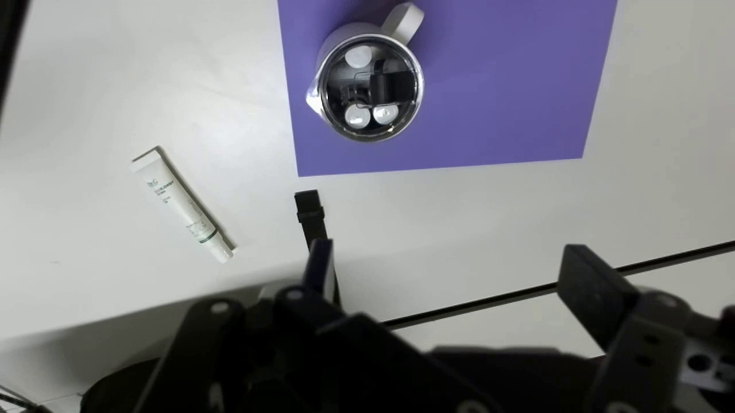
(1) Point (621, 392) and the mug lid @ (362, 86): which of them is farther from the lens? Return JSON.
Solution: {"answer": "mug lid @ (362, 86)"}
(2) Point (707, 327) and point (272, 135): which of them is farther from the lens? Return JSON.
Solution: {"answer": "point (272, 135)"}
(3) Point (325, 254) and point (363, 210): which of them is farther from the lens? Return JSON.
Solution: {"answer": "point (363, 210)"}
